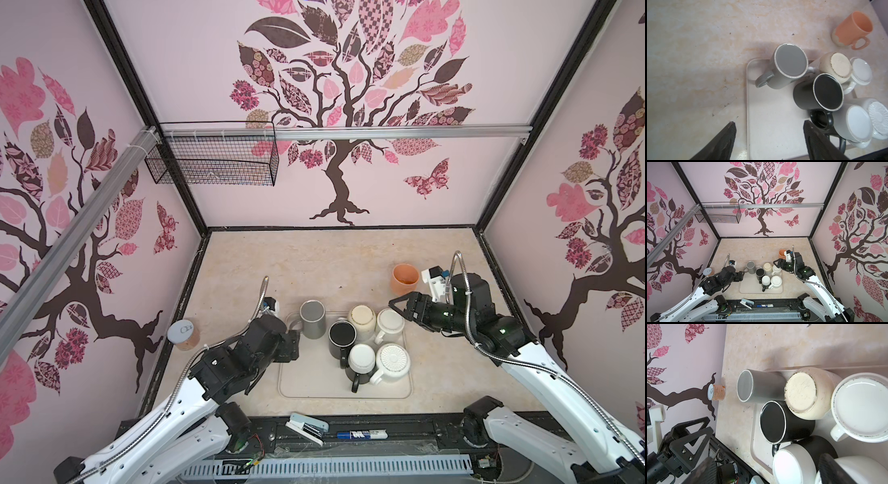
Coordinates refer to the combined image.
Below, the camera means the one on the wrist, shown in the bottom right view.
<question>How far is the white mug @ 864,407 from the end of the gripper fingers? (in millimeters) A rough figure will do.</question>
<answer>148 millimeters</answer>
